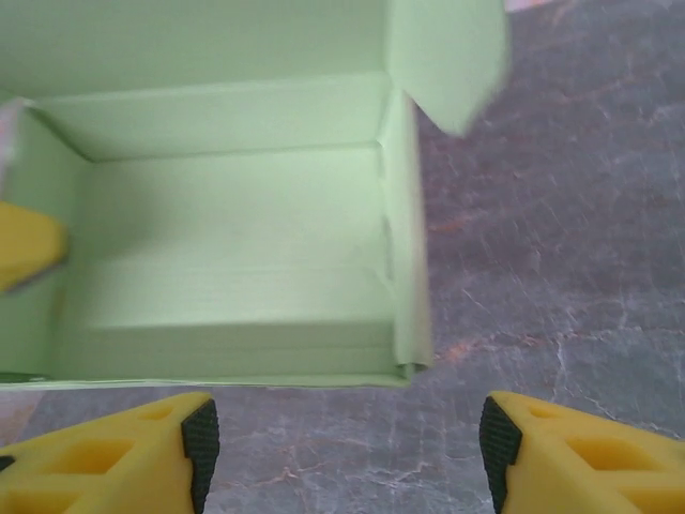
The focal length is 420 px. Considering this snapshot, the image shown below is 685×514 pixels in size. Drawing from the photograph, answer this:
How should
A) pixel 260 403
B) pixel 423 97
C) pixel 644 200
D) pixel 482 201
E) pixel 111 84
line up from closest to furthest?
pixel 423 97
pixel 111 84
pixel 644 200
pixel 482 201
pixel 260 403

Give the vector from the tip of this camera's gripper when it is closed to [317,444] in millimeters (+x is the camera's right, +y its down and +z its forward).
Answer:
(-21, 102, 204)

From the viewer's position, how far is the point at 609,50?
32.4 cm

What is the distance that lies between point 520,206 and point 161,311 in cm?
24.8

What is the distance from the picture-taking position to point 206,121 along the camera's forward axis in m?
0.172

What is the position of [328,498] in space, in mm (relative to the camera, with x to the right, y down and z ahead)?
(-12, 162, 274)

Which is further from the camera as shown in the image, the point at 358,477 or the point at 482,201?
the point at 482,201

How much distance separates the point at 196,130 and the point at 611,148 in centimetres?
26.8

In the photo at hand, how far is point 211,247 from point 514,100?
0.972 ft

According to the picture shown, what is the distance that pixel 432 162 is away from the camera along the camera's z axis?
372mm

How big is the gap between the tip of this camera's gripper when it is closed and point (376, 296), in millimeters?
75

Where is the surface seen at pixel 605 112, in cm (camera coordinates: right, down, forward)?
(18.7, -10.2, 30.0)

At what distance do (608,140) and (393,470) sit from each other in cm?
26.4

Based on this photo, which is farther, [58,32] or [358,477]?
[358,477]

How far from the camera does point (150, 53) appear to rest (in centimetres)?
14.4

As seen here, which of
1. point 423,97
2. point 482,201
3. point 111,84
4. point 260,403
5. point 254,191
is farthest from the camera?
point 260,403

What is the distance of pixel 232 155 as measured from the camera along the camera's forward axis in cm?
19.0

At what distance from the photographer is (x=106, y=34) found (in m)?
0.137

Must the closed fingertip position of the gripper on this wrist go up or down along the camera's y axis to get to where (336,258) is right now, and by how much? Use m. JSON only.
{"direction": "up", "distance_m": 0.033}

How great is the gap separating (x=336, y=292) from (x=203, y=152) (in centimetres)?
8.9

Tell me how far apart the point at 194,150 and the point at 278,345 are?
0.096m

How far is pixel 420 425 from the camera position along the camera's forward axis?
0.868 feet

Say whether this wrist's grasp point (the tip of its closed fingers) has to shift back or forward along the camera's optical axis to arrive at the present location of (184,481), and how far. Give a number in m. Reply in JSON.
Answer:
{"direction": "back", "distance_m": 0.017}

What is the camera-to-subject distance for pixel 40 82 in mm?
154

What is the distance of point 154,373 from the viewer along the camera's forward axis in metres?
0.159

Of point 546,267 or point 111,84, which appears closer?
point 111,84

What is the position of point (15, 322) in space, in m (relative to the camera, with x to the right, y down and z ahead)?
(-0.121, 0.025, 0.152)
